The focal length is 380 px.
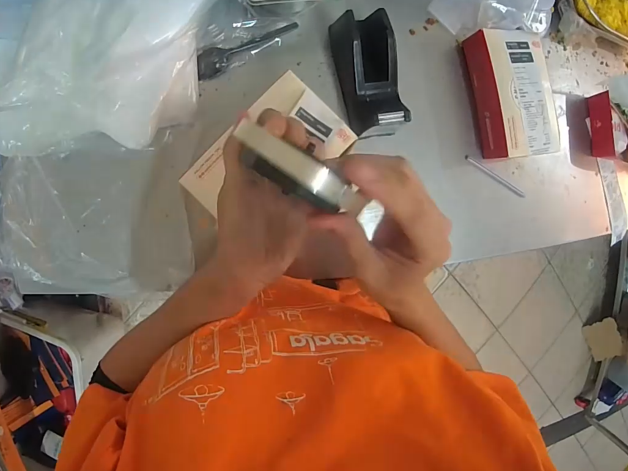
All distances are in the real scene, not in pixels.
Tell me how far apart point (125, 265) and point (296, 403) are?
1.038 feet

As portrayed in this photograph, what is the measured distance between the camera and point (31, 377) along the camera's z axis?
0.946m

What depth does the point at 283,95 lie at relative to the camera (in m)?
0.390

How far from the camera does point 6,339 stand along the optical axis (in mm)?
952

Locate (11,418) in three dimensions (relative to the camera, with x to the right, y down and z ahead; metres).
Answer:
(-1.083, 0.717, 0.935)

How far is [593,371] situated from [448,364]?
200.3 cm

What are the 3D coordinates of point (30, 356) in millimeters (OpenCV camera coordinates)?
(-932, 430, 954)

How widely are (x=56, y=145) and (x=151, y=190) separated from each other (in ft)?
0.481

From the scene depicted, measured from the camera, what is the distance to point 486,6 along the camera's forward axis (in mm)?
450

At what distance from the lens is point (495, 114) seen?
17.40 inches

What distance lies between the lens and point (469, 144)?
1.624ft

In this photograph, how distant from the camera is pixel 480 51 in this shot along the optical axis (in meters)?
0.439

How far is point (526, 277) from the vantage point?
143.8 cm

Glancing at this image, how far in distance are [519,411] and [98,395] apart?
413mm

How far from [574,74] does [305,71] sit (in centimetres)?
49.2

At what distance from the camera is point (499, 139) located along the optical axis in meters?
0.448

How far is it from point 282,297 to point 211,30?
34.2 centimetres

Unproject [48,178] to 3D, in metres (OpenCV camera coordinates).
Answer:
(-0.350, -0.073, 0.407)
